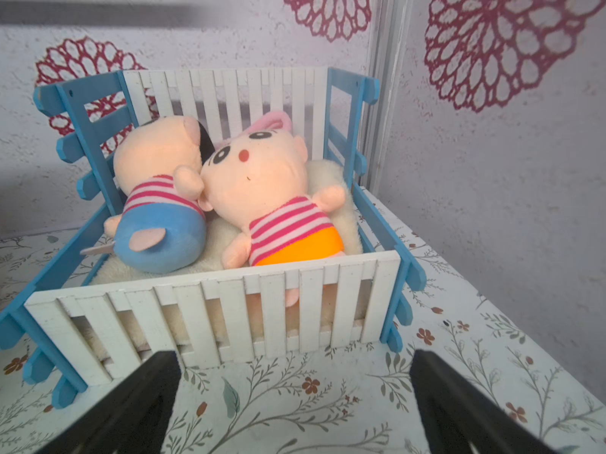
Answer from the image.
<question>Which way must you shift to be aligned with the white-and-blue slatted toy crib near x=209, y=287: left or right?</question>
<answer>Left!</answer>
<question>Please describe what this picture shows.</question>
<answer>Two plush dolls in striped tops lie in a blue and white toy crib on a floral-patterned surface, with the dark fingers of a gripper visible in the foreground.</answer>
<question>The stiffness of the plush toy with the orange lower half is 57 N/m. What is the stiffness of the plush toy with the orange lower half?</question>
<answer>57 N/m</answer>
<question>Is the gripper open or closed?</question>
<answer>It is open.</answer>
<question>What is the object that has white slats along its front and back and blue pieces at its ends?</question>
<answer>It is a toy crib.</answer>
